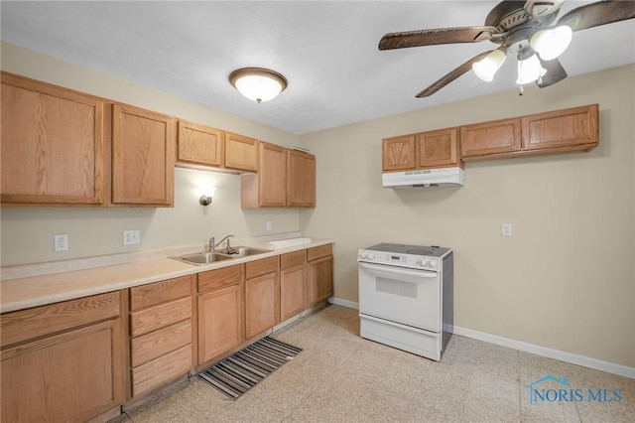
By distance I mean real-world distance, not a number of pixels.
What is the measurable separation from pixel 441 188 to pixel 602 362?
2021 mm

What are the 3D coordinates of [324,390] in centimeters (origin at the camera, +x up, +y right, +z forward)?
(-140, 6, 204)

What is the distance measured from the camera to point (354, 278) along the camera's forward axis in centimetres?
362

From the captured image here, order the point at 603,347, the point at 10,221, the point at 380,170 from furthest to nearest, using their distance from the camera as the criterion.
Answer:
the point at 380,170 → the point at 603,347 → the point at 10,221

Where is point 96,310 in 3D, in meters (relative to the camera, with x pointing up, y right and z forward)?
(-0.61, -1.37, 1.62)

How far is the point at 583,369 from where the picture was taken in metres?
2.26

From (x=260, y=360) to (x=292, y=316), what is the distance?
0.74m

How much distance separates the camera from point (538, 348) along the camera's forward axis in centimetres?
248

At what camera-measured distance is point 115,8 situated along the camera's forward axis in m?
1.52

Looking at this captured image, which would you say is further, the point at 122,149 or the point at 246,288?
the point at 246,288

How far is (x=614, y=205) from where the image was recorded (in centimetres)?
220

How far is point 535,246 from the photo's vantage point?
8.20 ft

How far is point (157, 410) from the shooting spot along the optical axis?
1830 mm

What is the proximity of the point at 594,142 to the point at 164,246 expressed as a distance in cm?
386

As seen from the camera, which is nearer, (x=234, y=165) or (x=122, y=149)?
(x=122, y=149)

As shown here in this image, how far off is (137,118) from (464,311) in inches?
145

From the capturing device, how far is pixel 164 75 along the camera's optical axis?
7.45 ft

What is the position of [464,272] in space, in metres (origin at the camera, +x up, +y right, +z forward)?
(-0.67, 1.62, 2.86)

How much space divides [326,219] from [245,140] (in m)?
1.63

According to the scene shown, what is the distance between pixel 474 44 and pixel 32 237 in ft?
11.5

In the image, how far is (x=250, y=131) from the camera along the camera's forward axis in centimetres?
344

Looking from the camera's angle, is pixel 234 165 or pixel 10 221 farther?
pixel 234 165

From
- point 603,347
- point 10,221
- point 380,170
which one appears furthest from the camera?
point 380,170
